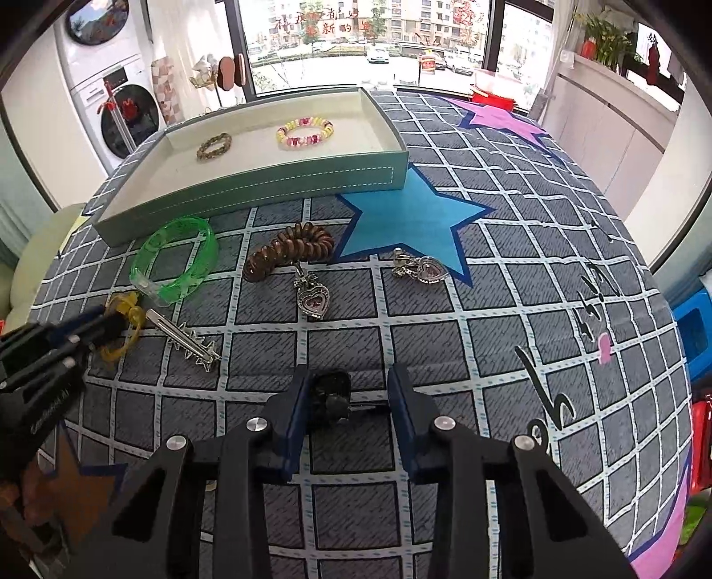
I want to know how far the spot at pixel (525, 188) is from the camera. Maybe 208 millimetres.
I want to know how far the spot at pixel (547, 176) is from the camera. Maybe 225 millimetres.
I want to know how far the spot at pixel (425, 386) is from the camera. Maybe 124 millimetres.
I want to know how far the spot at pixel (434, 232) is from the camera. Maybe 177 millimetres.
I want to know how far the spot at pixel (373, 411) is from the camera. Maybe 120 millimetres.
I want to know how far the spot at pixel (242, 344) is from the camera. Maybe 139 millimetres.
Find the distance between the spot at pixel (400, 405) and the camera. Looks like 88 millimetres.
